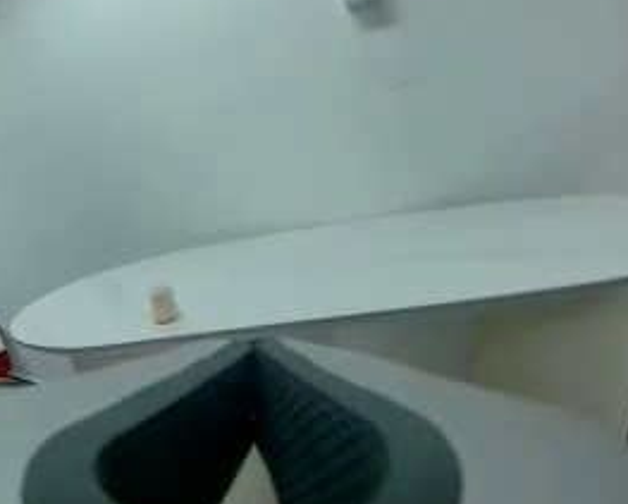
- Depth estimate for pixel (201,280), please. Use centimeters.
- Estimated at 67.8 cm.
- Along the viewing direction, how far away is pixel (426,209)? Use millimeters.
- The camera is 874 mm from pixel (426,209).
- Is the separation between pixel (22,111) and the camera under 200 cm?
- yes
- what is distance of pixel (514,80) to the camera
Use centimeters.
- Its depth is about 73.8 cm.
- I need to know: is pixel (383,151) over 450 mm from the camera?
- yes
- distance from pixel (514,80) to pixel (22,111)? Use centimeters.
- ~171.8 cm
